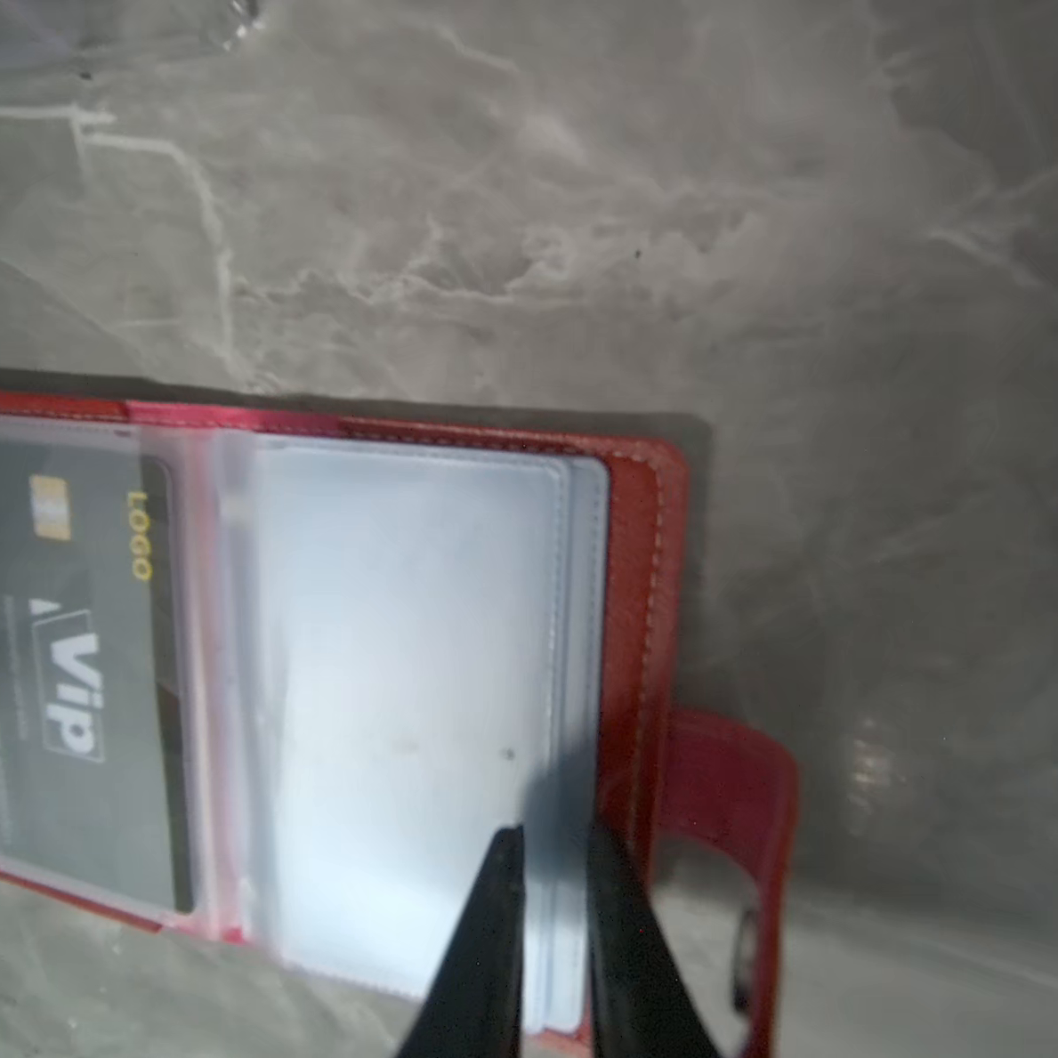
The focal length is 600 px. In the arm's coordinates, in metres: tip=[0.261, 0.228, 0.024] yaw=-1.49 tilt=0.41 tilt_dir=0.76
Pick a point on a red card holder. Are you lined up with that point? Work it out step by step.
Red card holder: pixel (734, 769)
Going straight down, the gripper lands at: (541, 860)
Gap right in the image ~ 0.029 m
Gap up in the image ~ 0.012 m
Image right, in the arm's axes = (cos(yaw), sin(yaw)) = (cos(-1.49), sin(-1.49)) = (0.081, -0.997)
Image up, in the arm's axes = (-sin(yaw), cos(yaw)) = (0.997, 0.081)
Move = gap right * image right + gap up * image up = 0.029 * (0.081, -0.997) + 0.012 * (0.997, 0.081) = (0.014, -0.028) m
Goal = tip + move = (0.261, 0.228) + (0.014, -0.028) = (0.275, 0.200) m
Length of the move = sqrt(0.014**2 + (-0.028)**2) = 0.031 m
Lined up (within 0.02 m)? 0.031 >= 0.02, so no
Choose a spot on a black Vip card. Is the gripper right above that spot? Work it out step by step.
Black Vip card: pixel (58, 517)
Going straight down, the gripper lands at: (541, 860)
Gap right in the image ~ -0.096 m
Gap up in the image ~ 0.048 m
Image right, in the arm's axes = (cos(yaw), sin(yaw)) = (cos(-1.49), sin(-1.49)) = (0.081, -0.997)
Image up, in the arm's axes = (-sin(yaw), cos(yaw)) = (0.997, 0.081)
Move = gap right * image right + gap up * image up = -0.096 * (0.081, -0.997) + 0.048 * (0.997, 0.081) = (0.040, 0.100) m
Goal = tip + move = (0.261, 0.228) + (0.040, 0.100) = (0.301, 0.328) m
Length of the move = sqrt(0.040**2 + 0.100**2) = 0.108 m
Lined up (within 0.02 m)? 0.108 >= 0.02, so no
